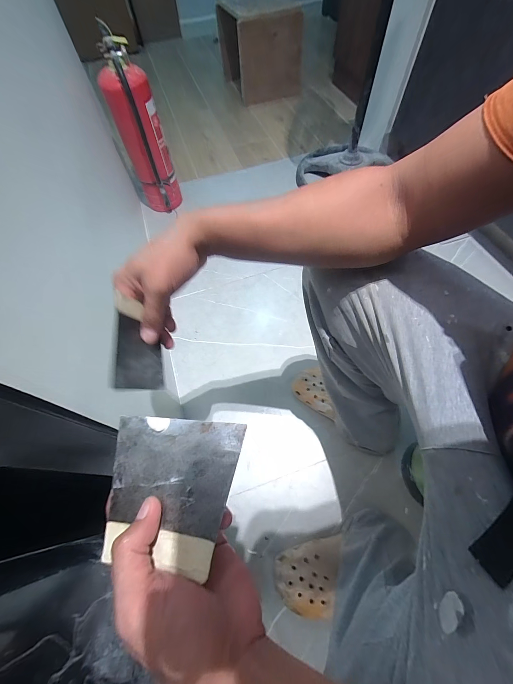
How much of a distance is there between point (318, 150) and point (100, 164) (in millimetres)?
910

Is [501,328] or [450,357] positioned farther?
[501,328]

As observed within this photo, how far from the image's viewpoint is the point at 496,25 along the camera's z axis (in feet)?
2.292

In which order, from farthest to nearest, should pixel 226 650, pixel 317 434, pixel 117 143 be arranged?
1. pixel 117 143
2. pixel 317 434
3. pixel 226 650

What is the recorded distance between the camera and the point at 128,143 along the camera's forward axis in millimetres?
960

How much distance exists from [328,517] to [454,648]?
43.4cm

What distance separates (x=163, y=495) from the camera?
0.201 metres

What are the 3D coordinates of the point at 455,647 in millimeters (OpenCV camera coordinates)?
(140, 215, 192)

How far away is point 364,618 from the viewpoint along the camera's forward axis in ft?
0.979

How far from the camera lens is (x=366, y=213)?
0.908 feet

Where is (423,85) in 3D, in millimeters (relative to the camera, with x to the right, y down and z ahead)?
(549, -844, 898)

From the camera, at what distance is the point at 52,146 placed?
3.227 ft

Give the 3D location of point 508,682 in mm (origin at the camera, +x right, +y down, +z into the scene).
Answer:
(164, 221, 177)

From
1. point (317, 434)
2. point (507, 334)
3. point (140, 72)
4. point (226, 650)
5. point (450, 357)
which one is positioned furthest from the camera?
point (140, 72)

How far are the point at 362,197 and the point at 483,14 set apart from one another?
38.06 inches

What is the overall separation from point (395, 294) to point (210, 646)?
1.114 feet

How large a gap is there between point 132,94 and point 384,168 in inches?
35.56

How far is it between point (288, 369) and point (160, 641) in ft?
2.081

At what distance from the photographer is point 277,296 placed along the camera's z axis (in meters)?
0.890

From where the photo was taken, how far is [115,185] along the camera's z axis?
1.144 m

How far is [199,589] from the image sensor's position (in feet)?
0.565

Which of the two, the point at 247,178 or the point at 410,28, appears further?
the point at 247,178
